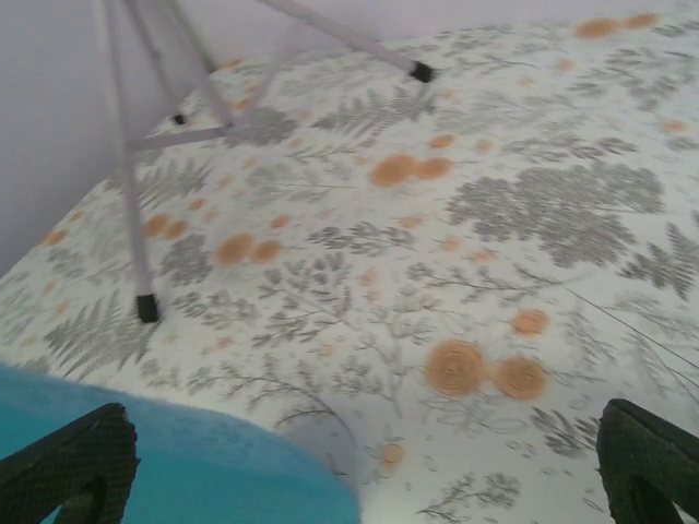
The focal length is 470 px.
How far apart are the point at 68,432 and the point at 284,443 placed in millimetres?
205

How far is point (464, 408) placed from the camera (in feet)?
0.905

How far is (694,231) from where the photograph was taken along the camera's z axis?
293 millimetres

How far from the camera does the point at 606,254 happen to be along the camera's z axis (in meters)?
0.306

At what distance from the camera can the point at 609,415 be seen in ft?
0.294

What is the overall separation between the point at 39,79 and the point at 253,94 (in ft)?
0.954

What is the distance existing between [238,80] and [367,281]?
0.522 meters

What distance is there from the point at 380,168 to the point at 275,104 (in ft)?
0.837

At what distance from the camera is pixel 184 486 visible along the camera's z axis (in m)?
0.205

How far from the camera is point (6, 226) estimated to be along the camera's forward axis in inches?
25.41

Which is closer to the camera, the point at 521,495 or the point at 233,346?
the point at 521,495

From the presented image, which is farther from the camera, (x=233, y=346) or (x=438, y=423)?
(x=233, y=346)

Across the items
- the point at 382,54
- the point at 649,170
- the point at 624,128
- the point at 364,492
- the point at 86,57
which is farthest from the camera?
the point at 86,57

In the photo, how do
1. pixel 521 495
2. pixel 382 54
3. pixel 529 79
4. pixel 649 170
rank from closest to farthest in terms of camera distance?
pixel 521 495
pixel 649 170
pixel 529 79
pixel 382 54

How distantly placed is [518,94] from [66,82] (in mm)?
623

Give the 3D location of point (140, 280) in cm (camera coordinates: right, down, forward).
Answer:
(-18.8, 1.6, 42.4)

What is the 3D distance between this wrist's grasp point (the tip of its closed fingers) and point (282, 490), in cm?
16.4

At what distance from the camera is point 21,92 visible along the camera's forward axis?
2.094 ft

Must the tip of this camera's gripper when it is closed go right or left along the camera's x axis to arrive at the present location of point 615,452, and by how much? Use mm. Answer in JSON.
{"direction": "right", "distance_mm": 47}

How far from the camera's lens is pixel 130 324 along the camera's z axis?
1.466ft

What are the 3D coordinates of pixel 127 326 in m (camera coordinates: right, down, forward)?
(-0.211, 0.062, 0.447)

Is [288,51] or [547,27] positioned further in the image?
[288,51]

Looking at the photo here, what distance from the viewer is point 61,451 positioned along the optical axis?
7.5 centimetres

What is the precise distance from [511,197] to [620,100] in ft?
0.451

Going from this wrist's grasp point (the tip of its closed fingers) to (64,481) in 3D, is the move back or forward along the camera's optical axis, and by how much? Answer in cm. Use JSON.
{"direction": "back", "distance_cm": 2.0}

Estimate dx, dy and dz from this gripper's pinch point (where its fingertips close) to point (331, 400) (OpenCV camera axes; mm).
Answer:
(-16, 58, 220)

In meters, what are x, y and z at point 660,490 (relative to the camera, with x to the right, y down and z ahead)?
(0.051, 0.037, 0.075)
